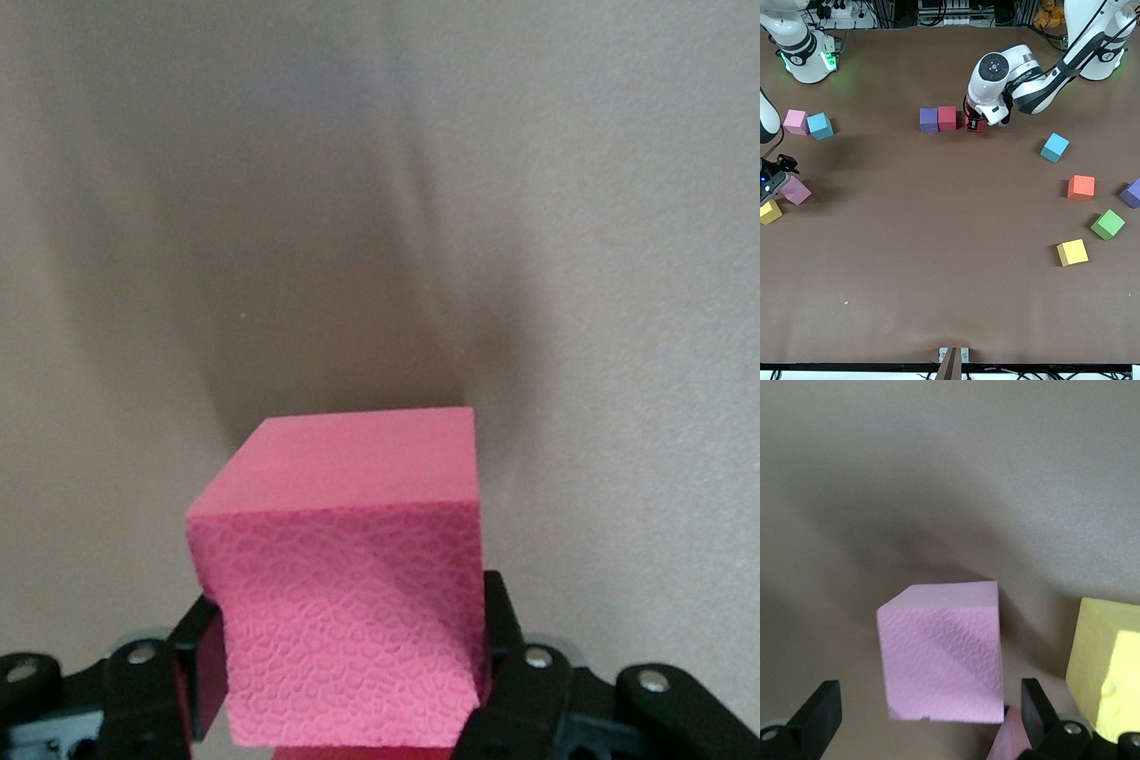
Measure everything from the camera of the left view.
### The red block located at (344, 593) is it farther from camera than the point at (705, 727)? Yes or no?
yes

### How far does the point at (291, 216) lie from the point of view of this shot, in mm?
177 mm

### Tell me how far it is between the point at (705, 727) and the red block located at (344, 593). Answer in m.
0.067 m

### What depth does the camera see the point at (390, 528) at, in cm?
12.1 cm

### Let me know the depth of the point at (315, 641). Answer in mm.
129 mm

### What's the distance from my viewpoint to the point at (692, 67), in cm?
14.4 cm

